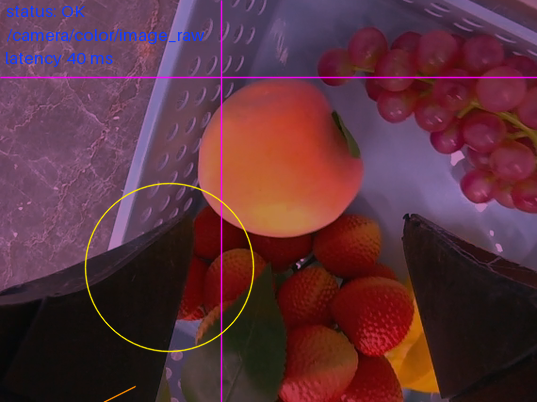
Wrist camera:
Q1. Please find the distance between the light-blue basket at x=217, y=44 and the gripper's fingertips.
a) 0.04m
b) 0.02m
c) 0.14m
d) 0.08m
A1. d

